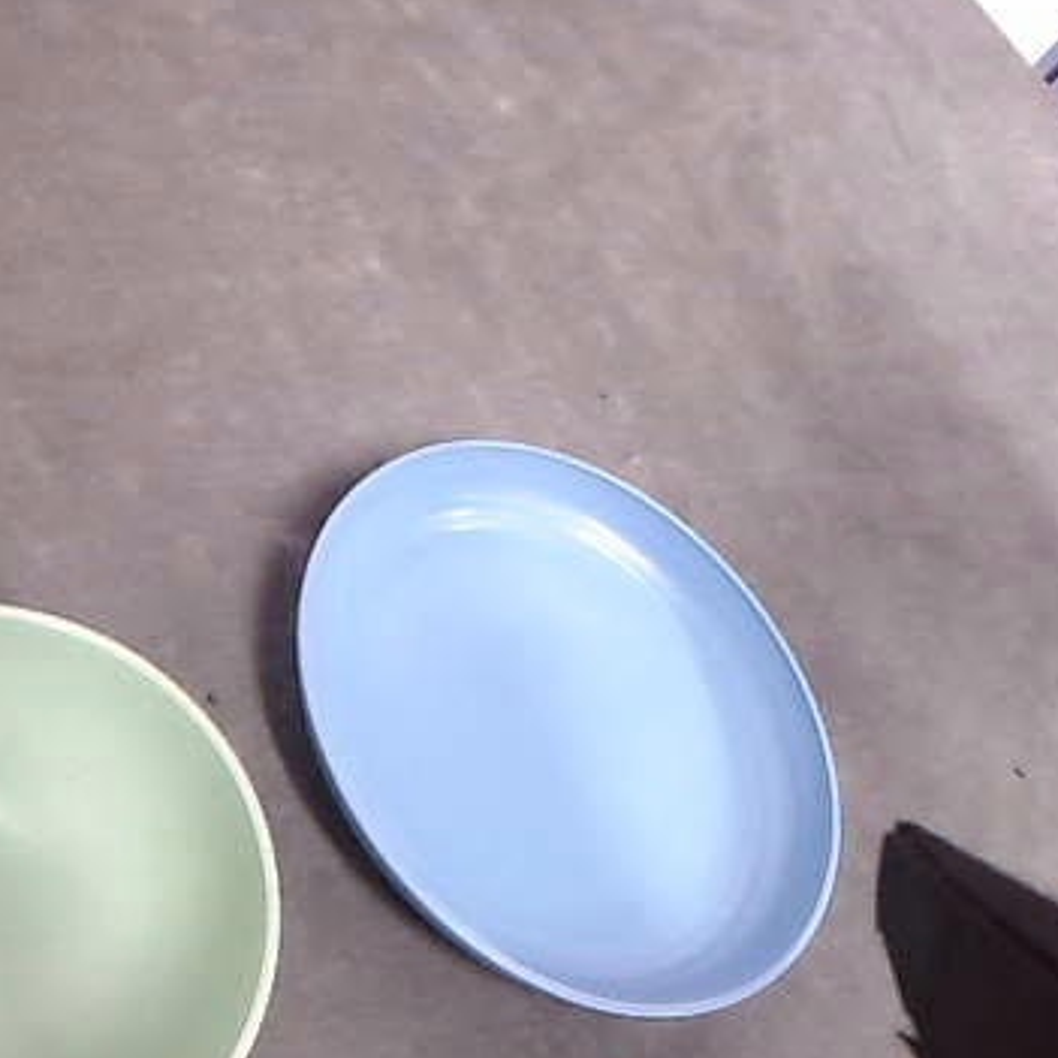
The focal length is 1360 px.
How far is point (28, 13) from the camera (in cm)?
53.4
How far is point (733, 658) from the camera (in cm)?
49.0
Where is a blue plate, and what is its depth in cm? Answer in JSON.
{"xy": [568, 721], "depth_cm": 45.2}
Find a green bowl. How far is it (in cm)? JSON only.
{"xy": [58, 824], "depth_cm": 36.1}
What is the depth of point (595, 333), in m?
0.59
